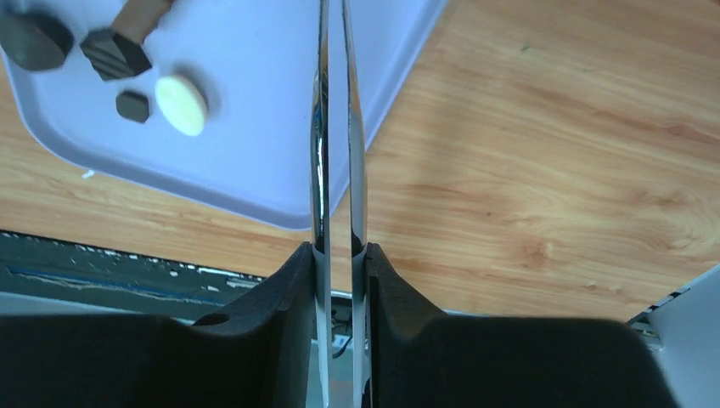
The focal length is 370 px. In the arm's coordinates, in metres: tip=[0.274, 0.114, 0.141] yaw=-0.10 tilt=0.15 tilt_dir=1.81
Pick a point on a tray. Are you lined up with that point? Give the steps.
Tray: at (255, 127)
Where the gripper would land: (357, 114)
Error right in the image ≈ -0.070 m
Error up in the image ≈ -0.014 m
Image right, in the arm's axes = (cos(yaw), sin(yaw)) = (cos(-0.10), sin(-0.10)) = (0.995, -0.100)
Image up, in the arm's axes = (-sin(yaw), cos(yaw)) = (0.100, 0.995)
Move = error right × image right + error up × image up = -0.070 × (0.995, -0.100) + (-0.014) × (0.100, 0.995) = (-0.071, -0.007) m
New position = tip + move = (0.274, 0.114) + (-0.071, -0.007) = (0.203, 0.107) m
Distance to move = √((-0.071)² + (-0.007)²) = 0.071 m
Lined up (within 0.02 m)? 0.071 ≥ 0.02, so no
